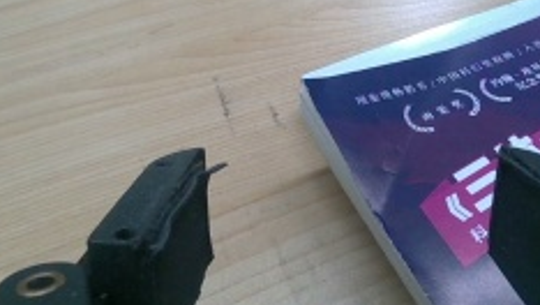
the spot at (245, 17) distance from viewpoint	29 centimetres
distance camera to the spot at (275, 220)	20 centimetres
foreground pick, the spot at (61, 63) vs the spot at (114, 287)	The spot at (114, 287)
the spot at (301, 190) ↔ the spot at (114, 287) distance	14 centimetres
the spot at (61, 63) to the spot at (275, 220) straight line	16 centimetres
